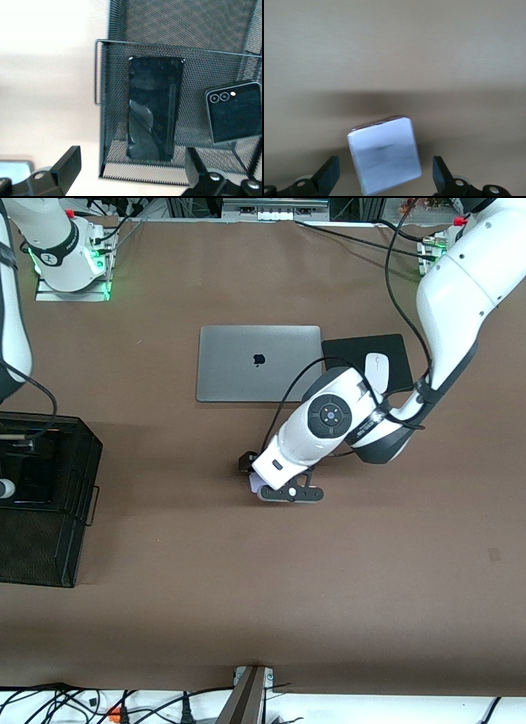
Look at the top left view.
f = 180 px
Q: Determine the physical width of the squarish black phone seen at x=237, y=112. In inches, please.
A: 2.9 inches.
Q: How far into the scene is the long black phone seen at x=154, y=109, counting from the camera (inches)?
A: 9.9 inches.
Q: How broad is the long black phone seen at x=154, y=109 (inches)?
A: 2.7 inches.
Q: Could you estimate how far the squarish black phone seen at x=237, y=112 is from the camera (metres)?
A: 0.239 metres.
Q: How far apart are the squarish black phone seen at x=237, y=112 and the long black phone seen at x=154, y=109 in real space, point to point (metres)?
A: 0.112 metres.
